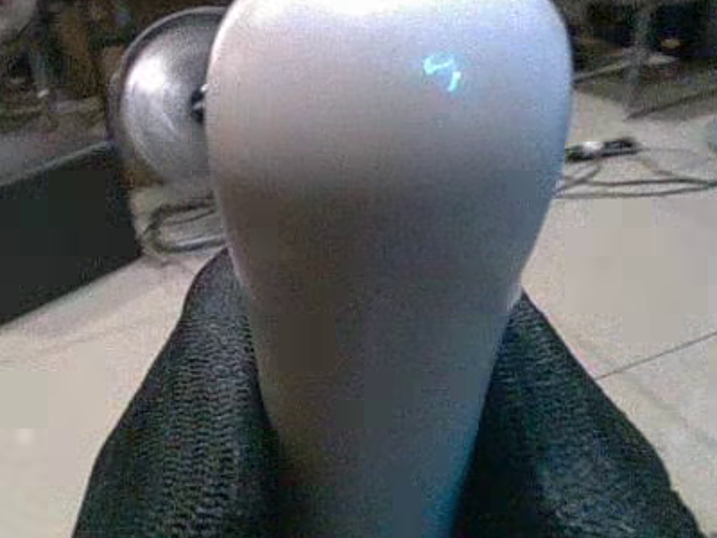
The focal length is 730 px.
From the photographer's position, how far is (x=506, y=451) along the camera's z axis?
65mm

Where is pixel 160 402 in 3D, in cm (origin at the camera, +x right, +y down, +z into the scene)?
(-1.7, 1.2, 6.3)

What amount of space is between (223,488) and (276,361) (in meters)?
0.011

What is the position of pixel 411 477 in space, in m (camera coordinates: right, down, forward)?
(0.004, 0.017, 0.062)

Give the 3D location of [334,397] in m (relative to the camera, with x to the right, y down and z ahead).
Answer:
(-0.002, 0.010, 0.057)

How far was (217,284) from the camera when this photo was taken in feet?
0.244

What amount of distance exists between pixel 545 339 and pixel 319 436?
0.027 metres

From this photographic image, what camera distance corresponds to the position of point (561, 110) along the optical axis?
0.204 feet

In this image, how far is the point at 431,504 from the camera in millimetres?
65

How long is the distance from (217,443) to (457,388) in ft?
0.065

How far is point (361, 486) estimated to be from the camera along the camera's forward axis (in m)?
0.063

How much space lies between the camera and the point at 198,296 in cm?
7.7

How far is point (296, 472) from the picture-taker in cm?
6.4

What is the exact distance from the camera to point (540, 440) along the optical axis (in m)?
0.064

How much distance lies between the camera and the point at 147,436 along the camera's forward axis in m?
0.061
